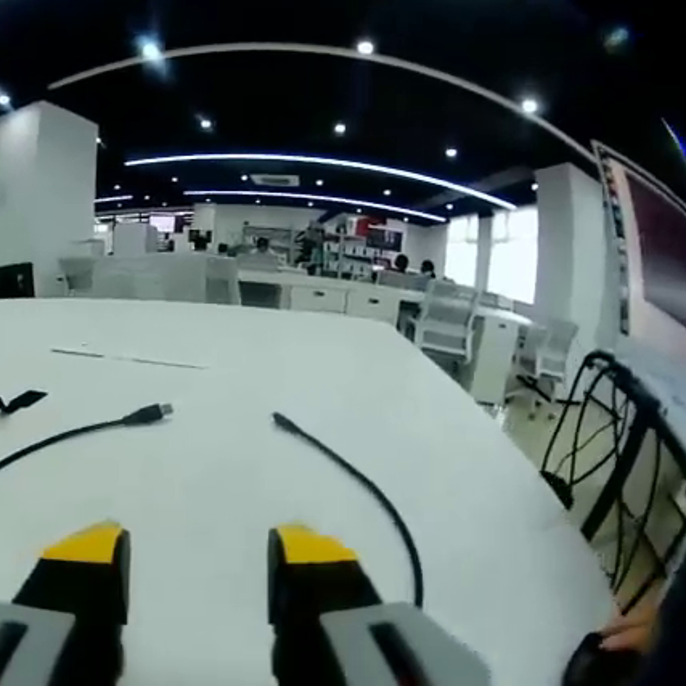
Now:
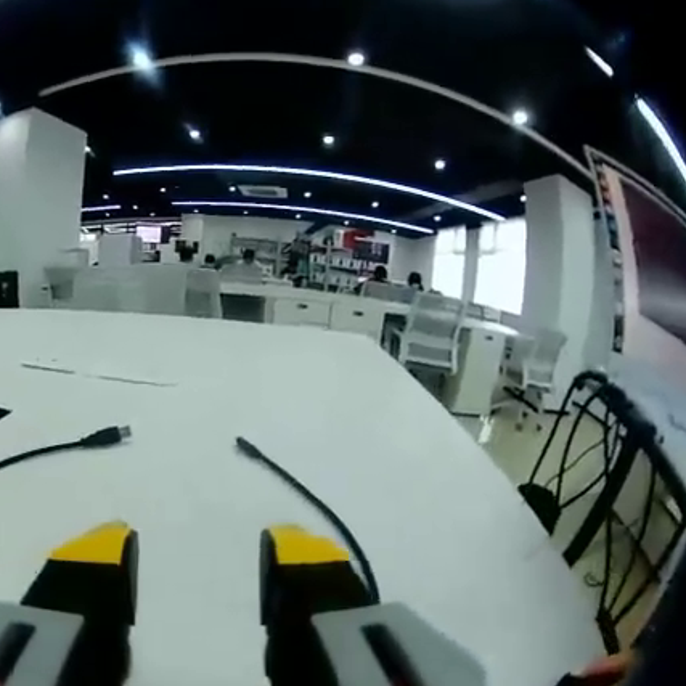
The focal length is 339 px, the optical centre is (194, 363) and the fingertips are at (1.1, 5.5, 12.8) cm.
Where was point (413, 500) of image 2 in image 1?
[439, 471]
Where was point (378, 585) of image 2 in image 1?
[416, 548]
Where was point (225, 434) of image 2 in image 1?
[262, 410]
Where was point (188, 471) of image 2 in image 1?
[229, 446]
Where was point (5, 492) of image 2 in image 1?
[52, 468]
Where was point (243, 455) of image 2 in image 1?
[281, 430]
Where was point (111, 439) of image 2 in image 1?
[153, 416]
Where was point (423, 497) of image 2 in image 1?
[447, 469]
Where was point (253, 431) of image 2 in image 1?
[287, 407]
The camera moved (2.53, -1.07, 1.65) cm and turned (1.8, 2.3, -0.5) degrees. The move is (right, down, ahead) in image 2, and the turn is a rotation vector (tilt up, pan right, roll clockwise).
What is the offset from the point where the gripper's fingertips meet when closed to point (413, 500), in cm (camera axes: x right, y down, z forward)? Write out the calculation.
Same point in image 1: (439, 471)
Lens distortion: too large to triangulate
Depth ≈ 24.6 cm
Right of the camera ≈ 20.2 cm
Down from the camera ≈ 12.6 cm
From the fingertips = (right, down, depth) - fingertips = (20.2, 12.6, 24.6) - (1.1, 5.5, 12.8) = (19.1, 7.1, 11.8) cm
Between the fingers? no
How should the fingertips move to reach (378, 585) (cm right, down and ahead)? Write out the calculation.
Same point in image 1: (416, 548)
Lens distortion: too large to triangulate
Depth ≈ 16.5 cm
Right of the camera ≈ 12.3 cm
Down from the camera ≈ 14.8 cm
From the fingertips = (right, down, depth) - fingertips = (12.3, 14.8, 16.5) - (1.1, 5.5, 12.8) = (11.2, 9.3, 3.7) cm
Between the fingers? no
